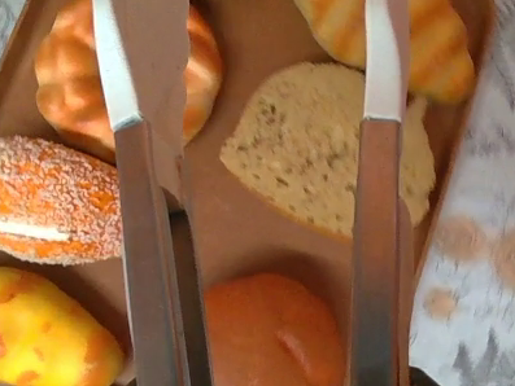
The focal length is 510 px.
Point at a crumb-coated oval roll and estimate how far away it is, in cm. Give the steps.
Pixel: (36, 197)
Edge pixels: (37, 139), (37, 262)
Apparent span = 262 − 139 = 123 px
Physical span ≈ 6.2 cm
Depth = focal length × physical span ÷ apparent span = 510 × 6.2 ÷ 123 = 25.7 cm
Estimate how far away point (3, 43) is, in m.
0.31
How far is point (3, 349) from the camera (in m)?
0.25
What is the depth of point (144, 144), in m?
0.09
